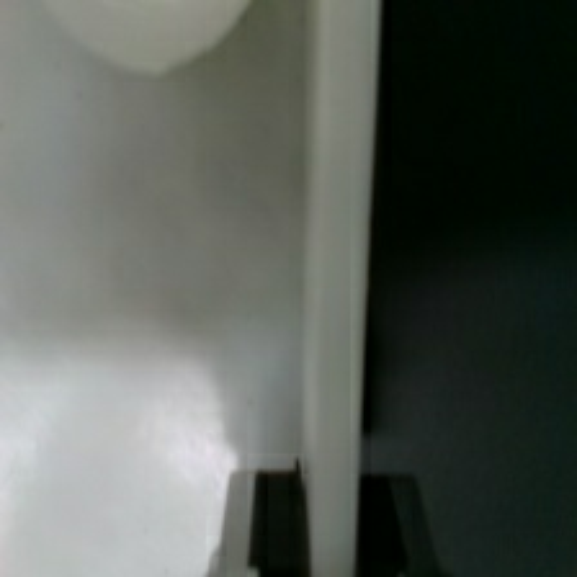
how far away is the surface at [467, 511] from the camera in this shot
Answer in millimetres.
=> 122 mm
